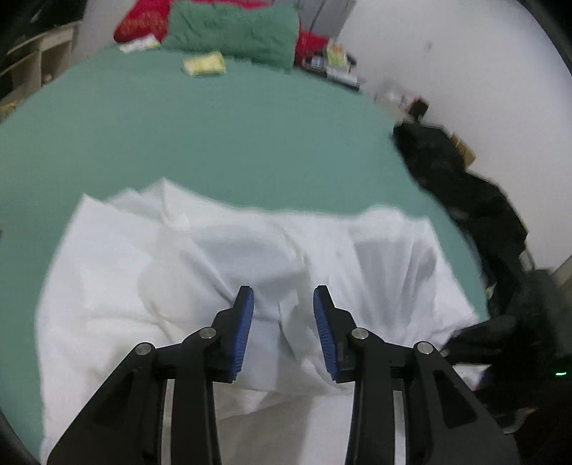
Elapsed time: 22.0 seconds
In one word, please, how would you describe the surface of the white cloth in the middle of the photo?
Wrinkled
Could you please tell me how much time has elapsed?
The elapsed time is 22.0 seconds.
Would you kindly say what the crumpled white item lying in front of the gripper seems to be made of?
Soft fabric
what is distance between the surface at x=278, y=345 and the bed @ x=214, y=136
The distance is about 27.7 centimetres.
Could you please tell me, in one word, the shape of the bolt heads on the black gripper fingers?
Round
